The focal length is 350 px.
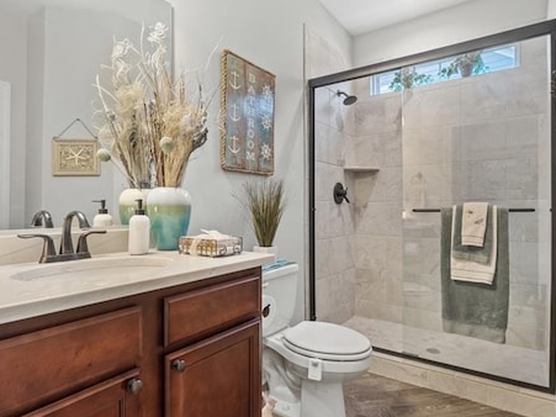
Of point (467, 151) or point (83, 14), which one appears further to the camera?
point (467, 151)

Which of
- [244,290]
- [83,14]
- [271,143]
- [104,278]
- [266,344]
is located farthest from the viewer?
[271,143]

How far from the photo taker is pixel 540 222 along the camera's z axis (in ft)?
7.05

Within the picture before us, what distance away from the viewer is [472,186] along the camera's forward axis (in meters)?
2.38

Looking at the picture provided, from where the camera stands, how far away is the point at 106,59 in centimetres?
145

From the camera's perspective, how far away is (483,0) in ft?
8.39

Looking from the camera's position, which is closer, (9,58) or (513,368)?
(9,58)

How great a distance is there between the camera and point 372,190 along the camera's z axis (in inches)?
120

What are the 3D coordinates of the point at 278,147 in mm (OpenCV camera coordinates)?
(5, -405, 2318)

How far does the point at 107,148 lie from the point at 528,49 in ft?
8.15

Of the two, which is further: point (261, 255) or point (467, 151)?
point (467, 151)

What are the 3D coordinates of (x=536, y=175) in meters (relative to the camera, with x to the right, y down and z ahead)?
(1.68, -0.21, 2.17)

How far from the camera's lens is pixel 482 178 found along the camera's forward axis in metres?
2.36

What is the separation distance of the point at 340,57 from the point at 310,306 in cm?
210

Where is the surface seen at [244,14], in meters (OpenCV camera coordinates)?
(-0.19, -1.13, 2.05)

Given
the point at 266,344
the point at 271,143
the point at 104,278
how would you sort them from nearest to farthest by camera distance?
the point at 104,278
the point at 266,344
the point at 271,143

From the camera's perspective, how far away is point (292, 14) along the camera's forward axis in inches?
95.9

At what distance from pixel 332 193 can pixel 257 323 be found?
177cm

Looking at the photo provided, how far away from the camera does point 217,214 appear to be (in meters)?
1.87

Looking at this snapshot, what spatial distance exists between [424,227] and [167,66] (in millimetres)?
2078

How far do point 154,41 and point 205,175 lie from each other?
2.09 ft

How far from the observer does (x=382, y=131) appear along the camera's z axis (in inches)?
116

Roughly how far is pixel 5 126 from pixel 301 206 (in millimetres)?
1729
